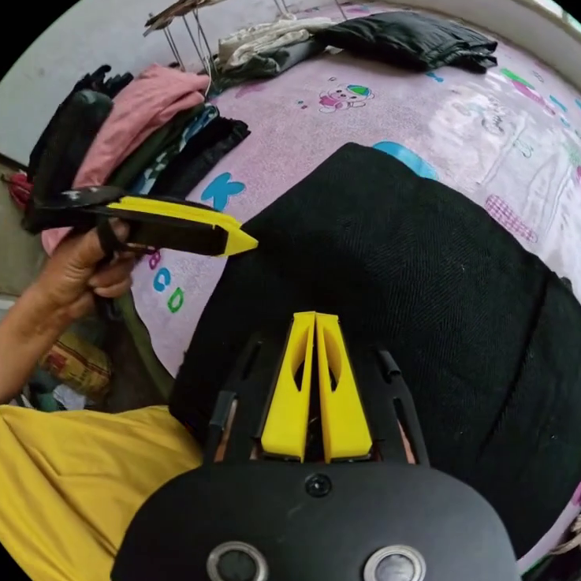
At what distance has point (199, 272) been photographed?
0.506 m

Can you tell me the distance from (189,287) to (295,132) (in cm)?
50.5

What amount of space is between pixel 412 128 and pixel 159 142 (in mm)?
639

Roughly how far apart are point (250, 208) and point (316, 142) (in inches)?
9.84

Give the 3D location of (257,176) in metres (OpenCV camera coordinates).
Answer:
(-0.090, -0.298, 0.538)

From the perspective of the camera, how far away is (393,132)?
457 mm

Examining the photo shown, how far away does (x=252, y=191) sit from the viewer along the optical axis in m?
0.528

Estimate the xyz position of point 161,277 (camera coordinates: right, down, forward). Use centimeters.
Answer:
(-34.8, -4.2, 54.3)

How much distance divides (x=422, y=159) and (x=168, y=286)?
0.698 m

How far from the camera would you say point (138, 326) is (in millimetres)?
532

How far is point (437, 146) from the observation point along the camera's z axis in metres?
0.418

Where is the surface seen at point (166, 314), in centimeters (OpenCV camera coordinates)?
(-30.9, 5.4, 50.2)

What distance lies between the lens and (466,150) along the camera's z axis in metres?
0.394

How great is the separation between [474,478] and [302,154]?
28.17 inches

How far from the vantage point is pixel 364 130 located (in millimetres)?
481

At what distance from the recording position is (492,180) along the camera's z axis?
35.6 cm

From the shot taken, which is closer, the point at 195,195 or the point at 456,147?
the point at 456,147

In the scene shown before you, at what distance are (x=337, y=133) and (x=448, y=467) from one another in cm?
72.0

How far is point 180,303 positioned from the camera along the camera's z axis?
0.497 meters
